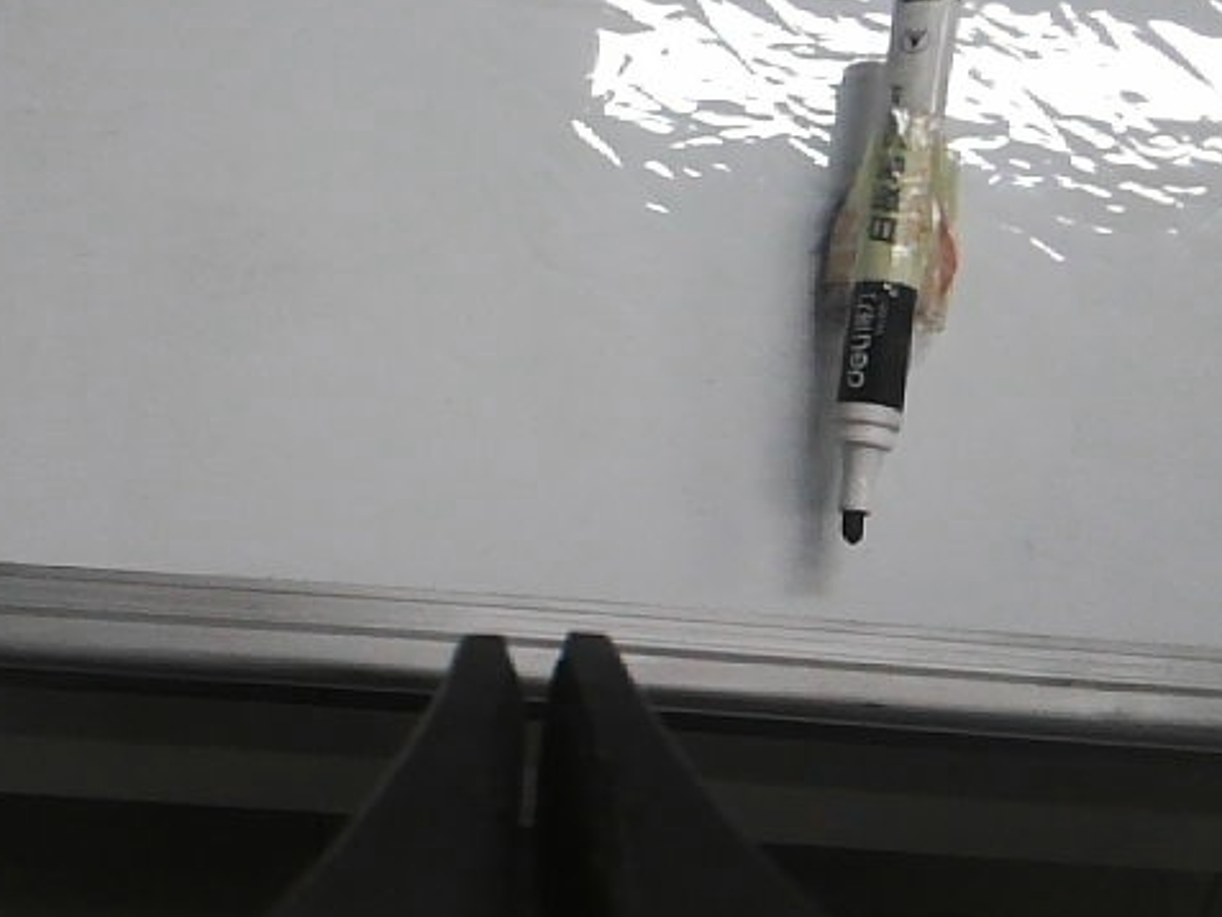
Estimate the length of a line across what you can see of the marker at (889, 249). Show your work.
Actual size ≈ 1.5 cm
Endpoints: (862, 246), (928, 255)
Size in pixels = √((928 - 862)² + (255 - 246)²) = 67 px
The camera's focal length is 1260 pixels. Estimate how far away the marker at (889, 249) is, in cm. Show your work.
Distance = focal length × actual size / size in pixels = 1260 × 1.5 / 67 = 28.2 cm
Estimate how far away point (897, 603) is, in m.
0.289
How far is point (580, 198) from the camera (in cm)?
30.7
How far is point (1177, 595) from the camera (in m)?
0.293
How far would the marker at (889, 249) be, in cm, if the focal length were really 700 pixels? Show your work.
Distance = focal length × actual size / size in pixels = 700 × 1.5 / 67 = 15.7 cm
